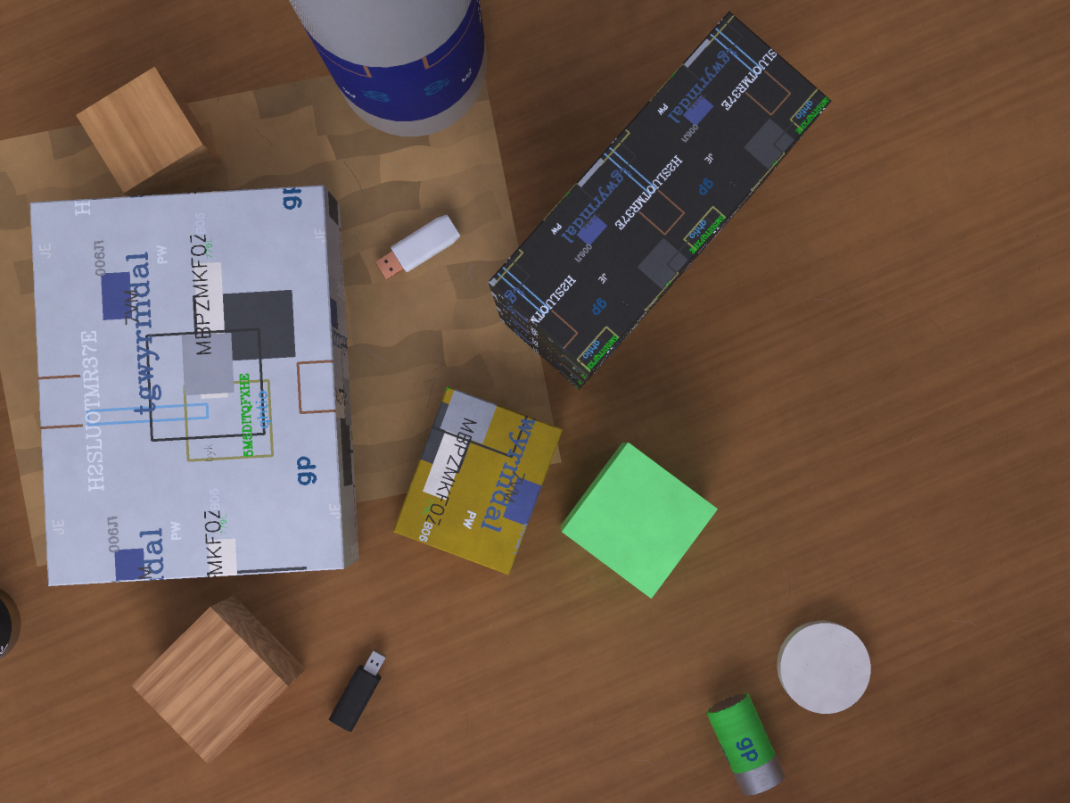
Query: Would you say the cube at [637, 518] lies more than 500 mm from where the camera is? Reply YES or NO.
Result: YES
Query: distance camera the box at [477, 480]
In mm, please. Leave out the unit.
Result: 811
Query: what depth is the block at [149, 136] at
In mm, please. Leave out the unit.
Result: 795
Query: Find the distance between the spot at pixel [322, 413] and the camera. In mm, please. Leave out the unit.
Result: 776
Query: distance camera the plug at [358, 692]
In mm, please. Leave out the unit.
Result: 822
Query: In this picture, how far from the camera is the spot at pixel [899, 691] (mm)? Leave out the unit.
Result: 834
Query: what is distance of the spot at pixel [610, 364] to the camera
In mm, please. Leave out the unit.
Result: 840
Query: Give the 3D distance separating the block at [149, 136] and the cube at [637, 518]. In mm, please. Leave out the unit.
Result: 335
